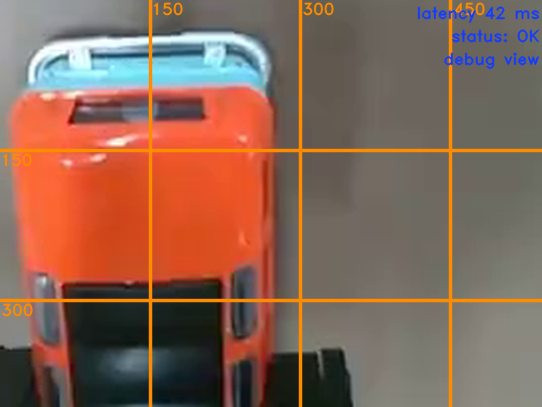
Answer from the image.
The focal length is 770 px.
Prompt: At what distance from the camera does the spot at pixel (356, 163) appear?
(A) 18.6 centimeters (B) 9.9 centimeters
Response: (A)

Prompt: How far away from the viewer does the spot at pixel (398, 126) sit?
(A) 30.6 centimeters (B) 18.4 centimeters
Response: (B)

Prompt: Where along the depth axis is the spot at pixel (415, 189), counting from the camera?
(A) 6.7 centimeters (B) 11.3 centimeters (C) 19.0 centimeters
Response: (C)

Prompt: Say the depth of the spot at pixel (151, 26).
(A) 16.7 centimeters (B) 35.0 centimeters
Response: (A)

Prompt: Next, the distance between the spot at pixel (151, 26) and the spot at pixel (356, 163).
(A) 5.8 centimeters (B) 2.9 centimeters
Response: (A)

